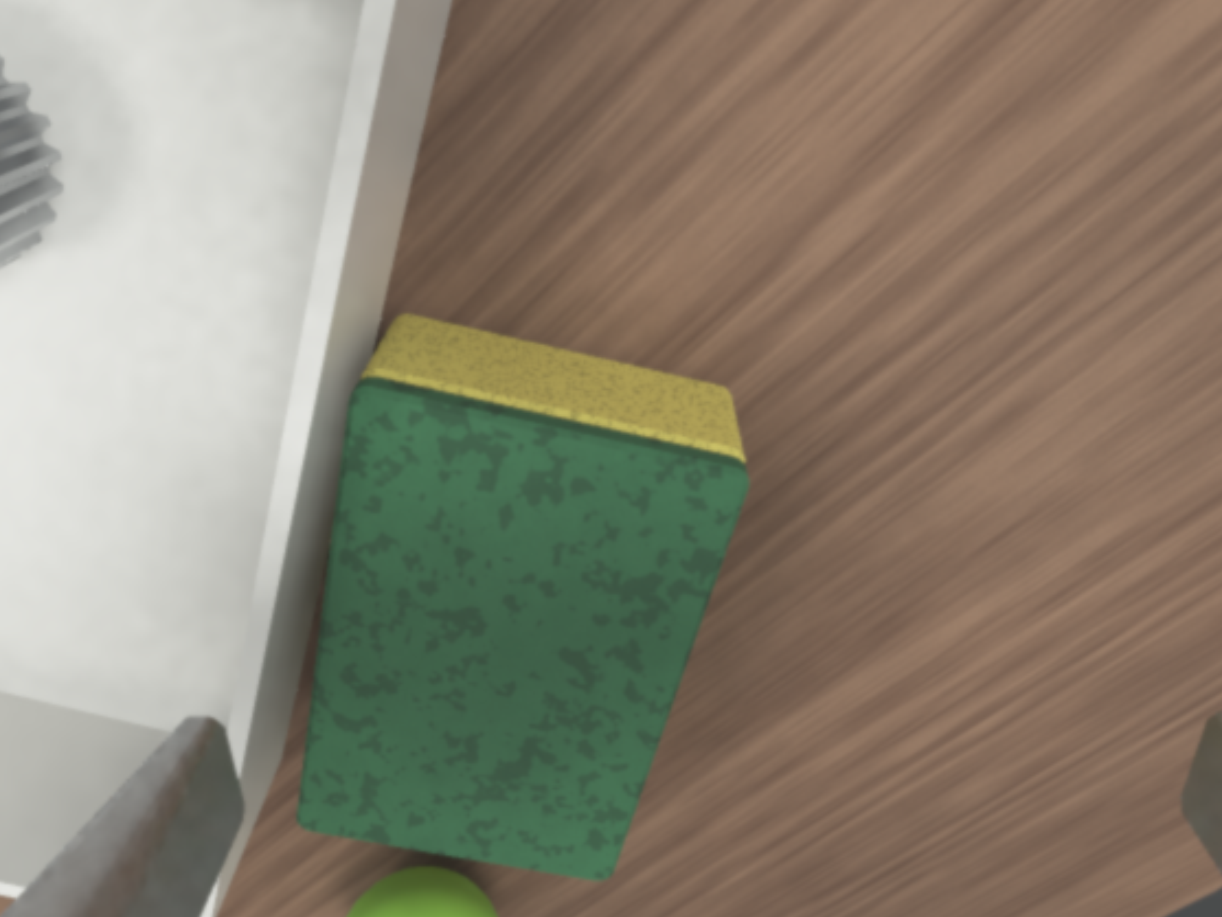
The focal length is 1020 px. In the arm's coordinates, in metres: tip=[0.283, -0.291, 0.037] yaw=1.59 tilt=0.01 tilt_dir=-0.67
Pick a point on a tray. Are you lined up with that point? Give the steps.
Tray: at (47, 420)
Going straight down, the gripper lands at: (689, 514)
Gap right in the picture ≈ -0.120 m
Gap up in the picture ≈ 0.003 m
Picture right, in the arm's axes = (cos(yaw), sin(yaw)) = (cos(1.59), sin(1.59)) = (-0.019, 1.000)
Picture up, in the arm's axes = (-sin(yaw), cos(yaw)) = (-1.000, -0.019)
Move = gap right × picture right + gap up × picture up = -0.120 × (-0.019, 1.000) + 0.003 × (-1.000, -0.019) = (-0.001, -0.120) m
Target = tip + move = (0.283, -0.291) + (-0.001, -0.120) = (0.282, -0.411) m
Distance to move = √((-0.001)² + (-0.120)²) = 0.120 m
Lined up (within 0.02 m)? 0.120 ≥ 0.02, so no
